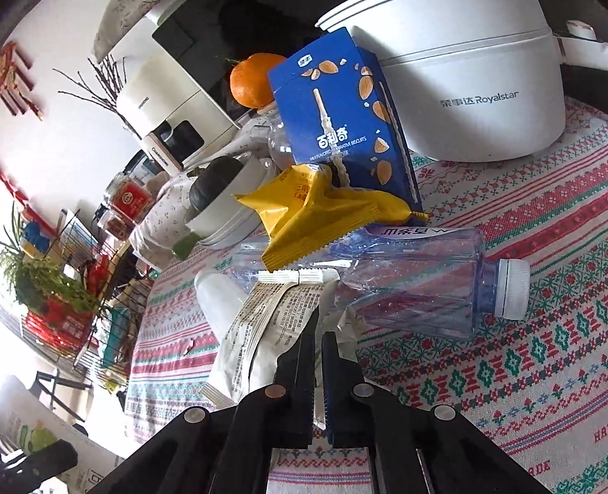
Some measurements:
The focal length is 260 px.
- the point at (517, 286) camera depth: 9 centimetres.
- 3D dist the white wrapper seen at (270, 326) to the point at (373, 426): 8 centimetres.
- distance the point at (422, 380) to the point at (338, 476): 8 centimetres.
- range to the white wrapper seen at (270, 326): 13 centimetres.
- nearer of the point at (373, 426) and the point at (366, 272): The point at (373, 426).
